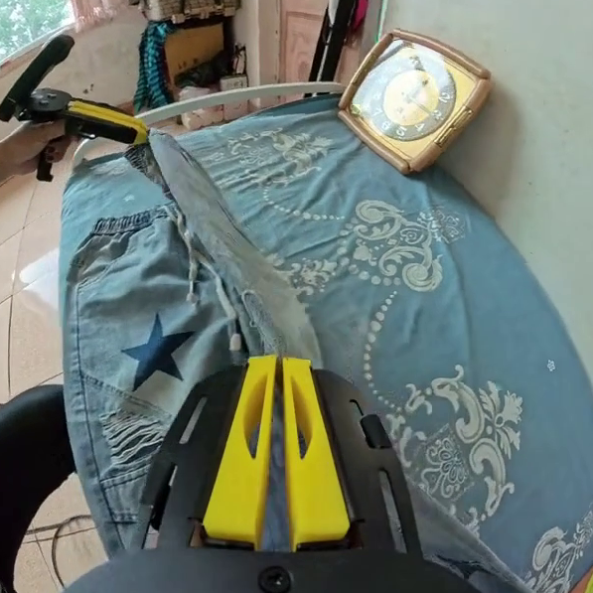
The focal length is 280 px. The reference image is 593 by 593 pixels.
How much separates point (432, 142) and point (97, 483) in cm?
77.1

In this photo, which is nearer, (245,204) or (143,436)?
(143,436)

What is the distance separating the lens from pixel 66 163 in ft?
5.367

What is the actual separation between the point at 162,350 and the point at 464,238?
0.532 meters

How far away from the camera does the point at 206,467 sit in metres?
0.061

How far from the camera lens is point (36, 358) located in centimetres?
79.4

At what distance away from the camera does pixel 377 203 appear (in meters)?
0.504

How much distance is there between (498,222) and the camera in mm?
518

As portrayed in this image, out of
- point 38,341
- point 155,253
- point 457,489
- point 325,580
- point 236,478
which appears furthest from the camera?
point 38,341

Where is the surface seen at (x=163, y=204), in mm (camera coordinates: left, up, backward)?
(236, 178, -474)

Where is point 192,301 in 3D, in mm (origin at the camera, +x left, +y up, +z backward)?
(128, -3, -334)

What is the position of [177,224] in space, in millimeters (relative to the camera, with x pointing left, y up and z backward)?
(177, 115, -405)

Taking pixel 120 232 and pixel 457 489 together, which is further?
pixel 120 232

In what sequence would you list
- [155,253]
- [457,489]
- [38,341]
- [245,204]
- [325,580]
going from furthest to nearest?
1. [38,341]
2. [245,204]
3. [155,253]
4. [457,489]
5. [325,580]

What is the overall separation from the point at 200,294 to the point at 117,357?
13.4 centimetres

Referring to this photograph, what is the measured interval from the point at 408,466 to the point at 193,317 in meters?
0.318

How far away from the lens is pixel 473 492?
0.845 ft

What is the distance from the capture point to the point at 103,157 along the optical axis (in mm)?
558

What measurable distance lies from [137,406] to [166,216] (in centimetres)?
29.0

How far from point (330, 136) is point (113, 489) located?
0.767 meters

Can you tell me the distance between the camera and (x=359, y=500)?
0.056 meters

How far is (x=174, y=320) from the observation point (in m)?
0.327

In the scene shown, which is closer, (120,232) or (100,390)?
(100,390)
